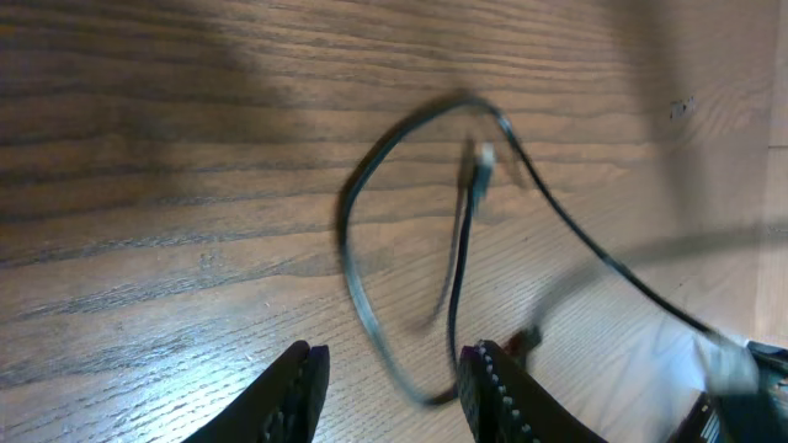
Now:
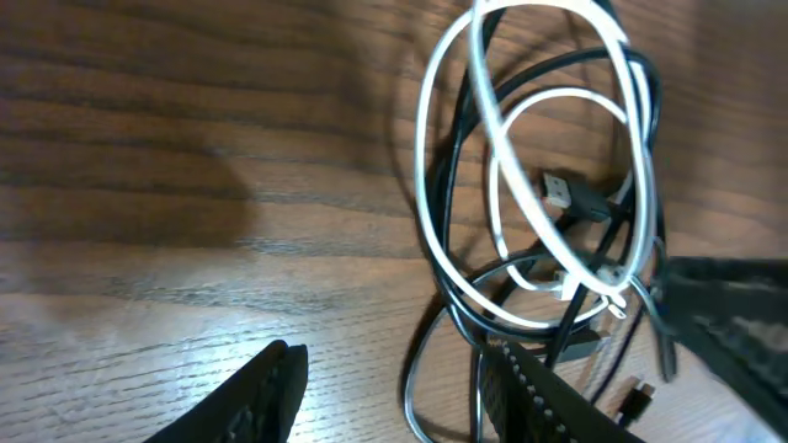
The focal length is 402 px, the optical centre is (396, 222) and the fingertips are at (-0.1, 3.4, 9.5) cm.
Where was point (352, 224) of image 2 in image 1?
[181, 259]
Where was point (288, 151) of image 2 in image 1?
[77, 202]
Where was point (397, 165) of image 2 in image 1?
[215, 190]
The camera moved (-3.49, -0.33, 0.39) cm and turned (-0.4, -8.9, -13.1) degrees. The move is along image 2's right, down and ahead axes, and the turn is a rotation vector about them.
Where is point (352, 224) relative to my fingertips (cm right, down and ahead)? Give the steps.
Match in image 1: (181, 259)
Lens distortion: small
Corrected for the turn = (181, 259) rotated by (0.4, 8.9, 13.1) degrees = (253, 214)
Parallax in x = 253 - 352 = -99 px
Pixels from centre = 253 - 396 = -143 px
Depth = (focal length × move right - pixels from centre × move ahead) / parallax = (402 × (-3.49) - (-143) × 0.39) / (-99) = (-1402.98 - (-55.77)) / (-99) = -1347.21 / (-99) = 13.6 cm
Right of the camera = (x - centre x) × depth / focal length = (352 - 396) × 13.6 / 402 = -1.5 cm
Down from the camera = (y - centre y) × depth / focal length = (224 - 222) × 13.6 / 402 = 0.1 cm
Offset = (right, down, depth) - fingertips = (-1.5, 0.1, 13.6) - (-0.1, 3.4, 9.5) = (-1.4, -3.3, 4.1) cm
If I closed now, would that point be between the fingertips? no
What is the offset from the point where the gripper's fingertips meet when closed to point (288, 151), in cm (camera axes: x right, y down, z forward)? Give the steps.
Match in image 1: (77, 202)
Lens distortion: small
Corrected for the turn = (77, 202) rotated by (0.4, 8.9, 13.1) degrees = (179, 143)
Parallax in x = 179 - 288 = -109 px
Pixels from centre = 179 - 396 = -217 px
Depth = (focal length × move right - pixels from centre × move ahead) / parallax = (402 × (-3.49) - (-217) × 0.39) / (-109) = (-1402.98 - (-84.63)) / (-109) = -1318.35 / (-109) = 12.1 cm
Right of the camera = (x - centre x) × depth / focal length = (288 - 396) × 12.1 / 402 = -3.3 cm
Down from the camera = (y - centre y) × depth / focal length = (151 - 222) × 12.1 / 402 = -2.1 cm
Offset = (right, down, depth) - fingertips = (-3.3, -2.1, 12.1) - (-0.1, 3.4, 9.5) = (-3.2, -5.5, 2.6) cm
If I closed now, would that point be between the fingertips? no
